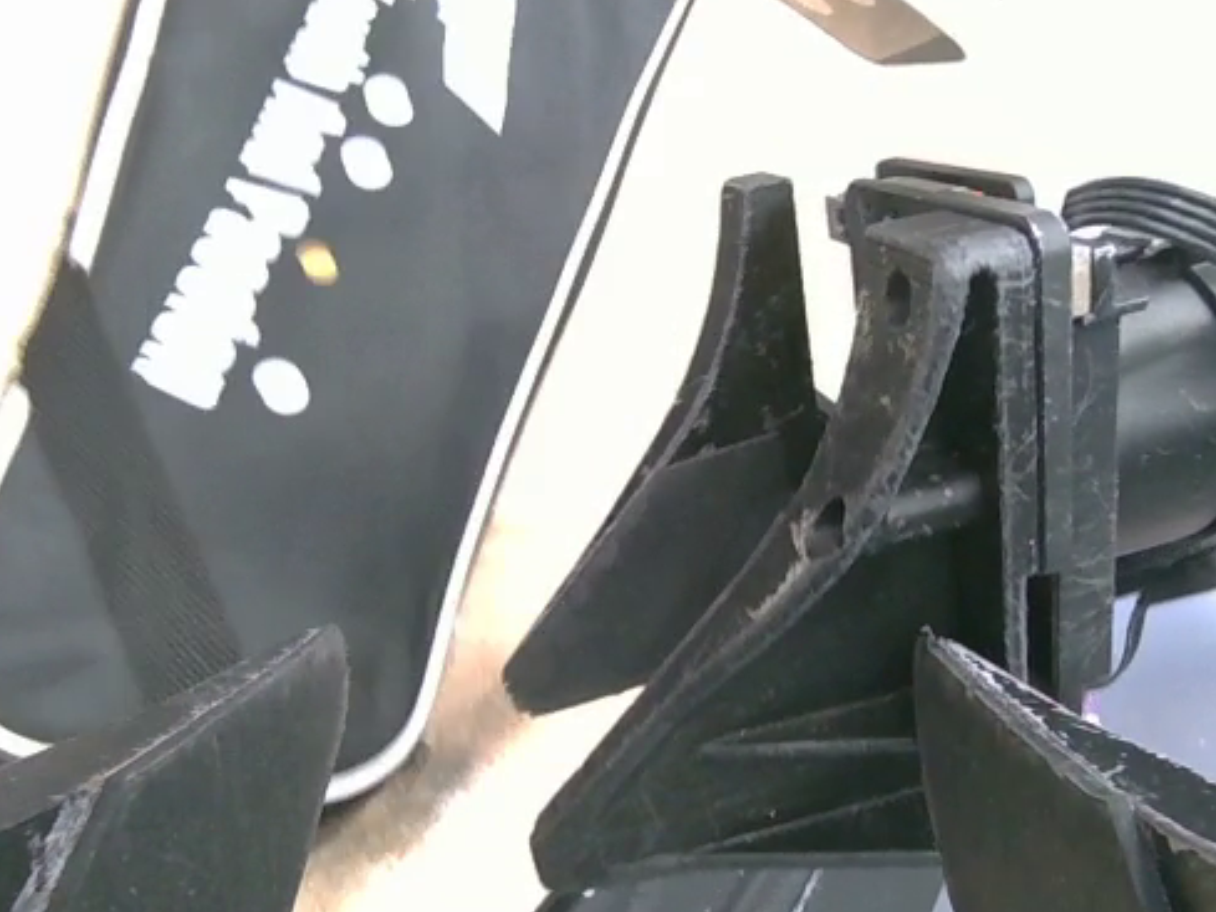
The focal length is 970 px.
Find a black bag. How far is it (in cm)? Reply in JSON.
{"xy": [220, 296], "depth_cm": 22.9}
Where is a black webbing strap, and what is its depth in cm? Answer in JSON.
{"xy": [162, 605], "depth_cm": 19.4}
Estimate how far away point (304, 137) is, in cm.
26.1
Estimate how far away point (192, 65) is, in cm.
25.0
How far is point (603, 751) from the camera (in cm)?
15.7
